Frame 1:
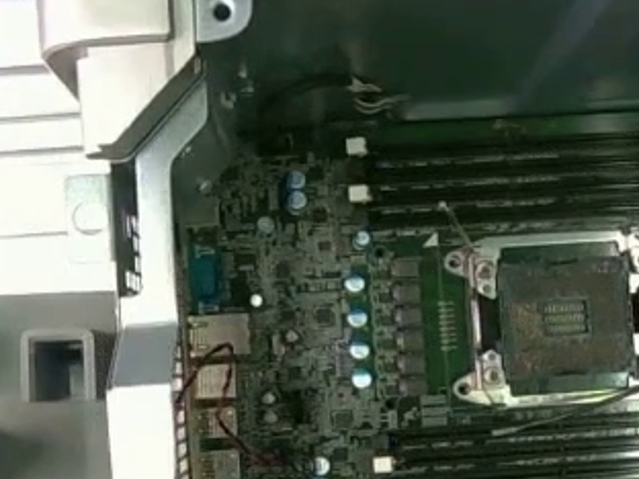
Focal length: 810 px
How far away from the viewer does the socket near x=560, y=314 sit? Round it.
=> Approximately 35cm.
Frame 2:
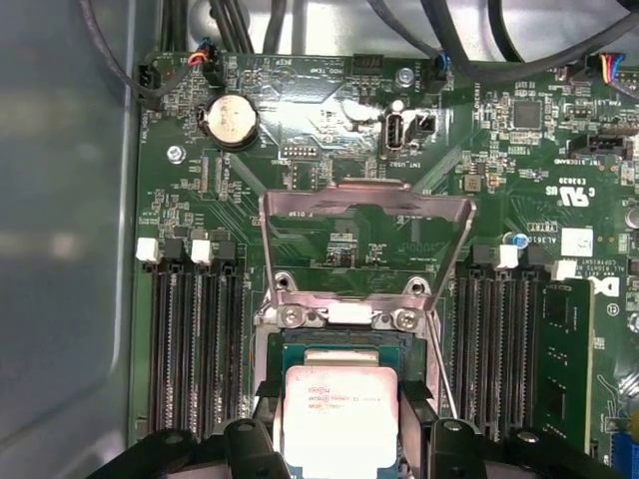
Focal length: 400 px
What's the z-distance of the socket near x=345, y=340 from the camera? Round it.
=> Approximately 16cm.
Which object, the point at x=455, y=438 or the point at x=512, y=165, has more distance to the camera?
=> The point at x=512, y=165.
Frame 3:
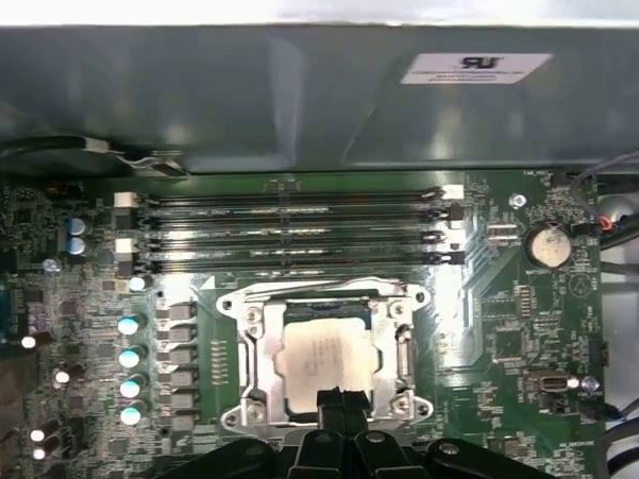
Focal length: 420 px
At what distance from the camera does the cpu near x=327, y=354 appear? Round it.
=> Approximately 20cm.
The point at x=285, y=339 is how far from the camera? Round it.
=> Approximately 20cm.
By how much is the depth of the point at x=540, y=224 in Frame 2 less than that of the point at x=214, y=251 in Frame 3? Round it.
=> 4cm.
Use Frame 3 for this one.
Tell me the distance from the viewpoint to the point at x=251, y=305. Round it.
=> Approximately 20cm.
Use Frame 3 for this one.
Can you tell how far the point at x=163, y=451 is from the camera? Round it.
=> Approximately 20cm.
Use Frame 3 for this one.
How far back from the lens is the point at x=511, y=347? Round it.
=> Approximately 21cm.
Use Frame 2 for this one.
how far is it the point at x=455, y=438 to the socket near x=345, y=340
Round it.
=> Approximately 6cm.
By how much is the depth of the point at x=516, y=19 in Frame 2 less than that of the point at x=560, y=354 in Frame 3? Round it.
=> 4cm.
